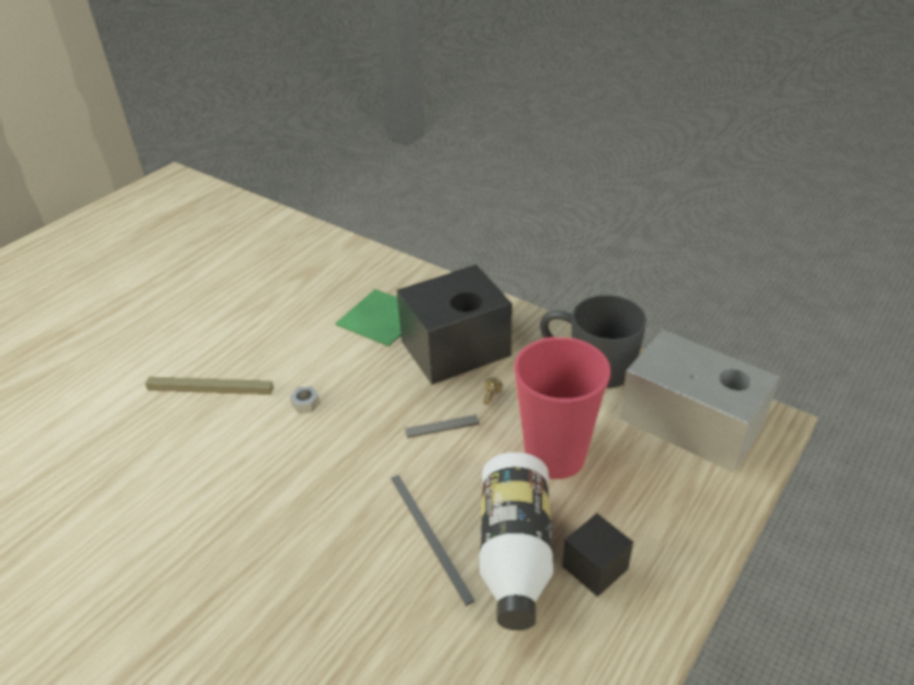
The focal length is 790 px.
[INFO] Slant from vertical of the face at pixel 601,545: 90 degrees
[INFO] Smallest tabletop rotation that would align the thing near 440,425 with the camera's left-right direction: 13 degrees
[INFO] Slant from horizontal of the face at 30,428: 0 degrees
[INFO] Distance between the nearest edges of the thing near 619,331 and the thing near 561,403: 6 centimeters
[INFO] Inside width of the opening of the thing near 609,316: 7 centimeters
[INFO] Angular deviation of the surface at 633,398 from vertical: 0 degrees
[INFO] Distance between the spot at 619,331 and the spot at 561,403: 22 centimeters
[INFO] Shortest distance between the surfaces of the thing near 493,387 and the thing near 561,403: 6 centimeters
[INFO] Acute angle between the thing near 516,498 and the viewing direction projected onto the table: 4 degrees
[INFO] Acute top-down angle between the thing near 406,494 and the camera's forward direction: 26 degrees
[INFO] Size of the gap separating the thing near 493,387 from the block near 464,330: 3 centimeters
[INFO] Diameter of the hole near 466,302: 3 centimeters
